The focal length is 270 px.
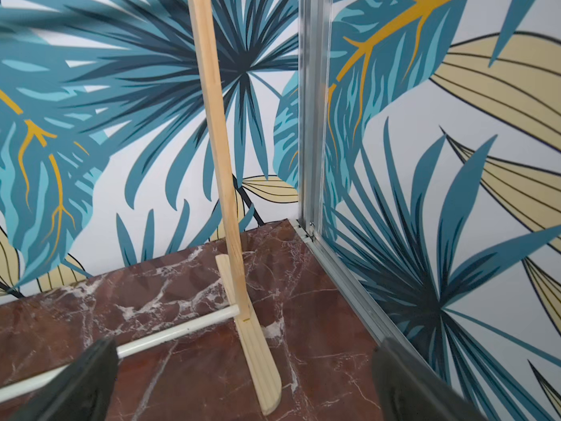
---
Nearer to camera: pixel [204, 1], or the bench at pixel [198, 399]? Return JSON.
{"value": "pixel [204, 1]"}
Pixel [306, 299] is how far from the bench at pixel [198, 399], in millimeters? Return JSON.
{"value_mm": 181}
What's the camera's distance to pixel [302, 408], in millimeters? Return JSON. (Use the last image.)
{"value_mm": 303}
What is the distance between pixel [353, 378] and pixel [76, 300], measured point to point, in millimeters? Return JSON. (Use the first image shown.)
{"value_mm": 415}
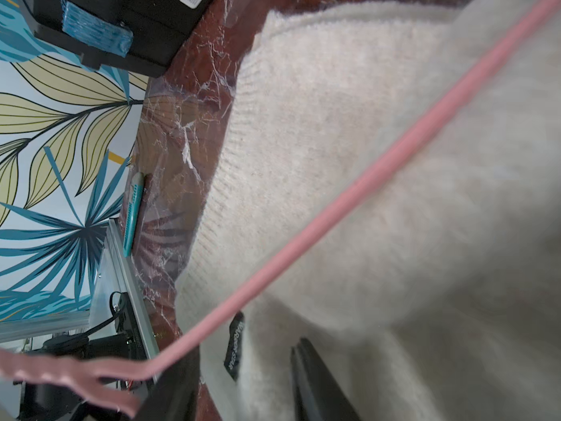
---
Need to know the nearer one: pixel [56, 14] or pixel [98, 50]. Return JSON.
{"value": "pixel [56, 14]"}
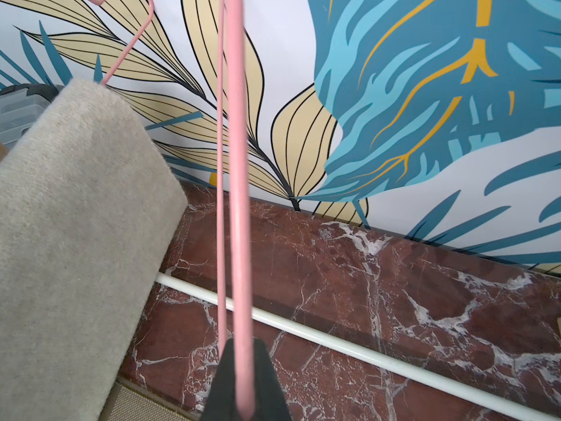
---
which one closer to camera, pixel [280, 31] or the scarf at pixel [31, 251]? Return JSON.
{"value": "scarf at pixel [31, 251]"}
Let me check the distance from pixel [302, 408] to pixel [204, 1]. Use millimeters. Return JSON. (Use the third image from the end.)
{"value_mm": 361}
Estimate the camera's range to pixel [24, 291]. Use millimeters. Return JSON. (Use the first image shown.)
{"value_mm": 407}
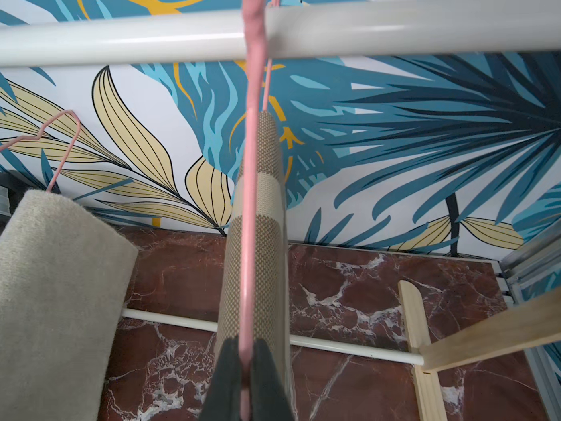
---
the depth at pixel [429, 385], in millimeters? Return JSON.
{"value_mm": 422}
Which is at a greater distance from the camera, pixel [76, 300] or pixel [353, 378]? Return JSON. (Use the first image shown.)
{"value": "pixel [76, 300]"}
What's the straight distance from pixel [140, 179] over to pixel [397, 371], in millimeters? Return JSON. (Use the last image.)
{"value_mm": 505}
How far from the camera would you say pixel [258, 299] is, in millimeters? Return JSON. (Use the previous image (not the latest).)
{"value_mm": 376}
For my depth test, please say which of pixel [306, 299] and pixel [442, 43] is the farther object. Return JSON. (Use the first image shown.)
{"value": "pixel [306, 299]"}
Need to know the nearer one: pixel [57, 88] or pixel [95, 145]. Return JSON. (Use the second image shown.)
{"value": "pixel [57, 88]"}
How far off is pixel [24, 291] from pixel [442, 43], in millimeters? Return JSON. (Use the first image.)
{"value_mm": 651}
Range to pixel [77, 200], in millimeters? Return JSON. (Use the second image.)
{"value_mm": 545}
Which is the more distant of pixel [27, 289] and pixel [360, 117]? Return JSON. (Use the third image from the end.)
{"value": "pixel [27, 289]"}
